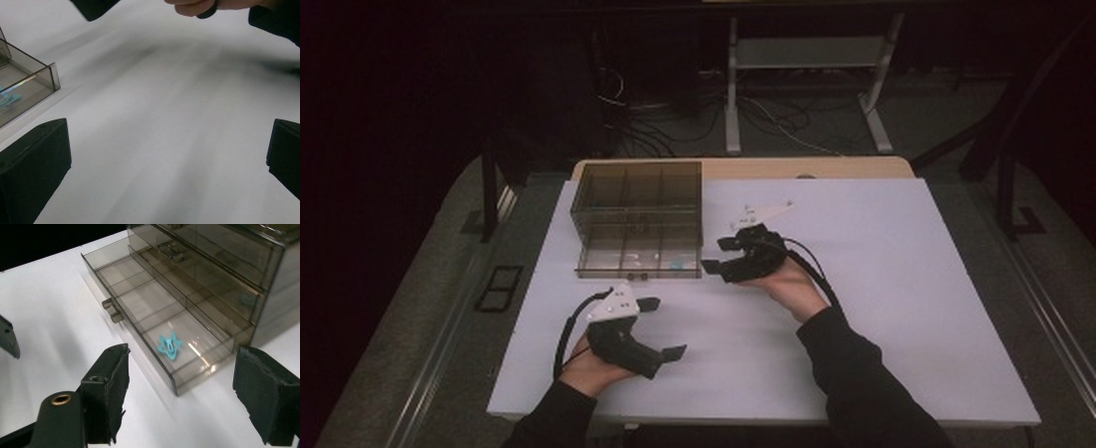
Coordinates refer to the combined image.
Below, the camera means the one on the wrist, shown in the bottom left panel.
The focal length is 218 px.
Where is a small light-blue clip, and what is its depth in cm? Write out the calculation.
Location: (169, 346)
Edge pixels: (159, 340), (180, 349)
Span in the image = √((180 − 159)² + (349 − 340)²) = 23 px
True span ≈ 2.2 cm
Depth = focal length × true span / span in the image = 218 × 2.2 / 23 = 20.9 cm
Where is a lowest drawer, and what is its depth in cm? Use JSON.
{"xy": [169, 330], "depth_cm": 22.8}
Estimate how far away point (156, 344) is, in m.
0.22
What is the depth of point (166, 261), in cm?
26.0
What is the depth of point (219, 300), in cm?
19.6
